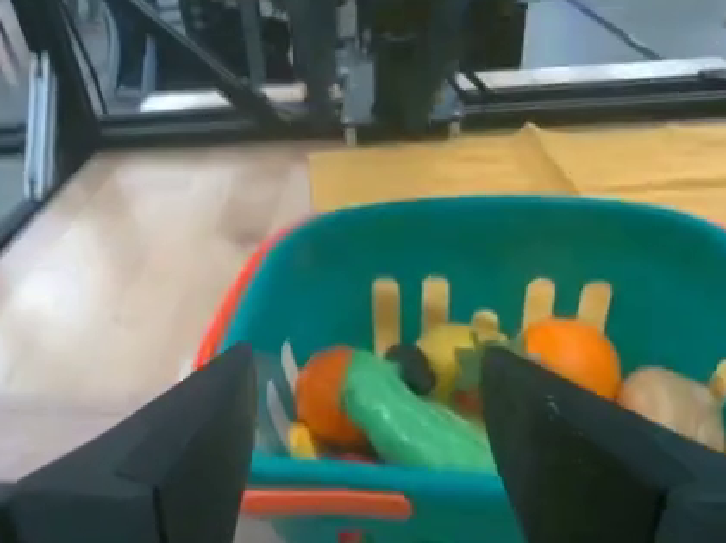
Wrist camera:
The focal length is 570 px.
* **the basket seen at (x=709, y=311) forward distance from tips along the tool axis:** 13 centimeters.
* **the basket seen at (x=709, y=311) left/right from fingers:** Right by 16 centimeters.
